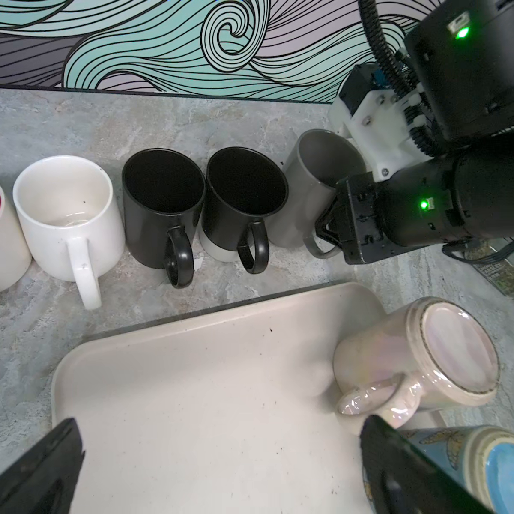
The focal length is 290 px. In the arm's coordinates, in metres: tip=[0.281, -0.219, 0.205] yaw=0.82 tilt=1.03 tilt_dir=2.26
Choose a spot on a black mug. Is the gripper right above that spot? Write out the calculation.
Black mug: pixel (164, 183)
Going straight down, the gripper lands at: (170, 447)
Error right in the picture ~ -0.031 m
Error up in the picture ~ 0.235 m
Picture right, in the arm's axes = (cos(yaw), sin(yaw)) = (cos(0.82), sin(0.82)) = (0.682, 0.731)
Picture up, in the arm's axes = (-sin(yaw), cos(yaw)) = (-0.731, 0.682)
Move = error right * picture right + error up * picture up = -0.031 * (0.682, 0.731) + 0.235 * (-0.731, 0.682) = (-0.193, 0.138) m
Goal = tip + move = (0.281, -0.219) + (-0.193, 0.138) = (0.088, -0.081) m
Length of the move = sqrt((-0.193)**2 + 0.138**2) = 0.237 m
Lined up (within 0.02 m)? 0.237 >= 0.02, so no
